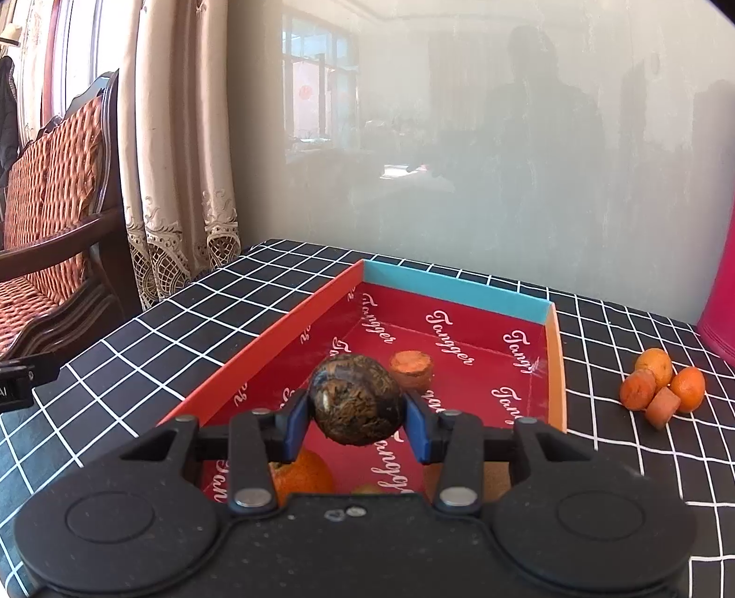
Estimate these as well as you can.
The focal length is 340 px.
depth gap point (187, 172) vs point (338, 473): 32.9 centimeters
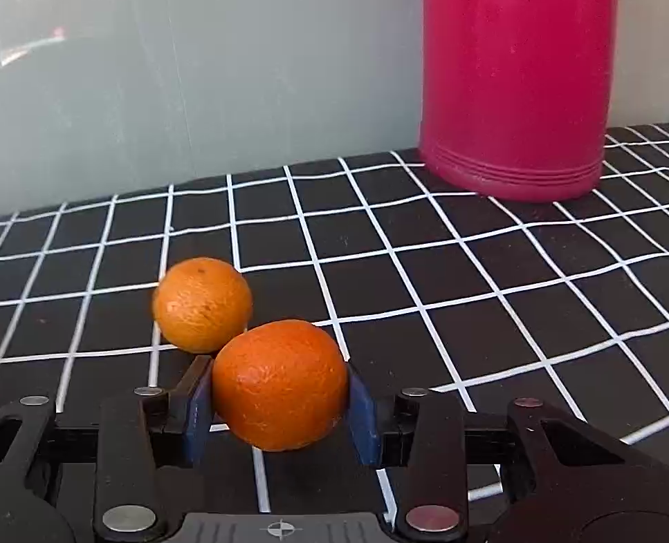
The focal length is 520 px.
depth gap point (540, 209) vs point (524, 10): 4.6 centimeters
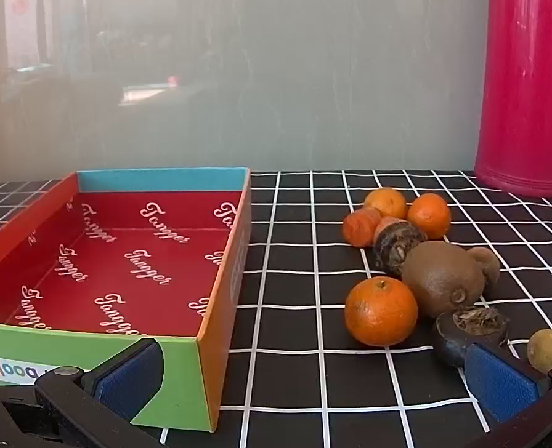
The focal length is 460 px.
depth gap point (404, 181) vs point (150, 234): 12.4 centimeters
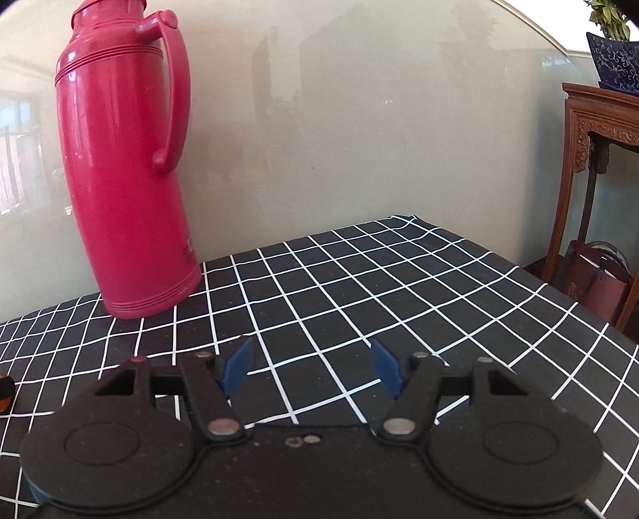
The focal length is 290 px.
depth gap point (484, 117) vs point (264, 341): 25.6 centimeters
